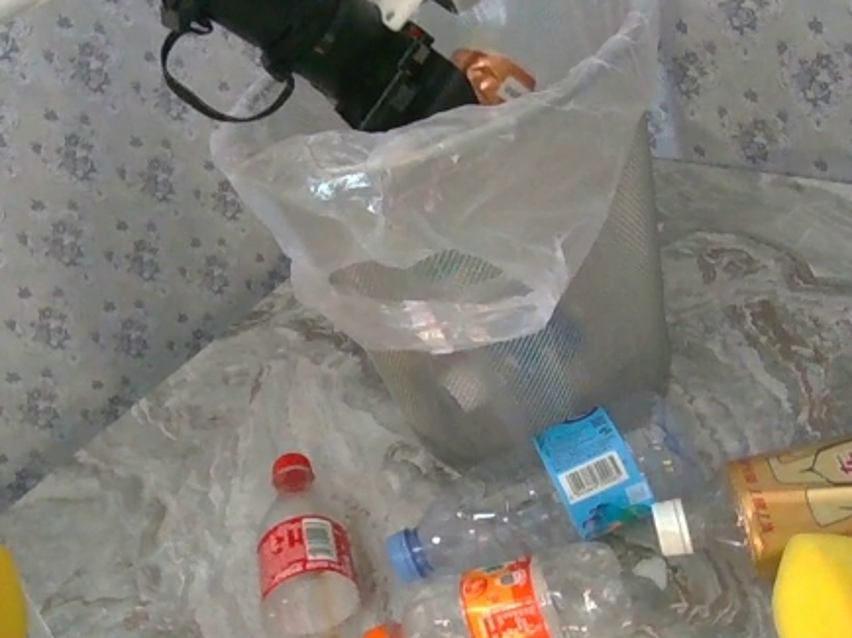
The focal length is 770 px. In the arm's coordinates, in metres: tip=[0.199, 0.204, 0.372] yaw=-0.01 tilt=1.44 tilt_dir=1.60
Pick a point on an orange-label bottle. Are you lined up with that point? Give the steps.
Orange-label bottle: at (517, 617)
Where the gripper would land if lowered vertically: below the picture
Error right in the picture ≈ -0.036 m
Error up in the picture ≈ 0.188 m
Picture right, in the arm's axes = (cos(yaw), sin(yaw)) = (cos(-0.01), sin(-0.01)) = (1.000, -0.010)
Picture up, in the arm's axes = (-sin(yaw), cos(yaw)) = (0.010, 1.000)
Move = error right × picture right + error up × picture up = -0.036 × (1.000, -0.010) + 0.188 × (0.010, 1.000) = (-0.034, 0.188) m
Goal = tip + move = (0.199, 0.204) + (-0.034, 0.188) = (0.165, 0.392) m
Length of the move = √((-0.034)² + 0.188²) = 0.191 m
Lined up (within 0.02 m)? 0.191 ≥ 0.02, so no
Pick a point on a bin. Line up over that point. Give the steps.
Bin: at (605, 110)
Where the gripper would land if lowered vertically: below the picture
Error right in the picture ≈ 0.084 m
Error up in the picture ≈ 0.306 m
Picture right, in the arm's axes = (cos(yaw), sin(yaw)) = (cos(-0.01), sin(-0.01)) = (1.000, -0.010)
Picture up, in the arm's axes = (-sin(yaw), cos(yaw)) = (0.010, 1.000)
Move = error right × picture right + error up × picture up = 0.084 × (1.000, -0.010) + 0.306 × (0.010, 1.000) = (0.087, 0.305) m
Goal = tip + move = (0.199, 0.204) + (0.087, 0.305) = (0.286, 0.509) m
Length of the move = √(0.087² + 0.305²) = 0.317 m
Lined up to begin with (within 0.02 m)? 0.317 ≥ 0.02, so no
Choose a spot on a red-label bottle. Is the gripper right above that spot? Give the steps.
Red-label bottle: at (307, 558)
Where the gripper would land if lowered vertically: below the picture
Error right in the picture ≈ -0.159 m
Error up in the picture ≈ 0.250 m
Picture right, in the arm's axes = (cos(yaw), sin(yaw)) = (cos(-0.01), sin(-0.01)) = (1.000, -0.010)
Picture up, in the arm's axes = (-sin(yaw), cos(yaw)) = (0.010, 1.000)
Move = error right × picture right + error up × picture up = -0.159 × (1.000, -0.010) + 0.250 × (0.010, 1.000) = (-0.157, 0.252) m
Goal = tip + move = (0.199, 0.204) + (-0.157, 0.252) = (0.042, 0.456) m
Length of the move = √((-0.157)² + 0.252²) = 0.297 m
Lined up (within 0.02 m)? 0.297 ≥ 0.02, so no
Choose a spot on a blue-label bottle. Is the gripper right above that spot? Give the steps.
Blue-label bottle: at (595, 470)
Where the gripper would land if lowered vertically: below the picture
Error right in the picture ≈ 0.027 m
Error up in the picture ≈ 0.256 m
Picture right, in the arm's axes = (cos(yaw), sin(yaw)) = (cos(-0.01), sin(-0.01)) = (1.000, -0.010)
Picture up, in the arm's axes = (-sin(yaw), cos(yaw)) = (0.010, 1.000)
Move = error right × picture right + error up × picture up = 0.027 × (1.000, -0.010) + 0.256 × (0.010, 1.000) = (0.030, 0.256) m
Goal = tip + move = (0.199, 0.204) + (0.030, 0.256) = (0.229, 0.460) m
Length of the move = √(0.030² + 0.256²) = 0.258 m
Lined up (within 0.02 m)? 0.258 ≥ 0.02, so no
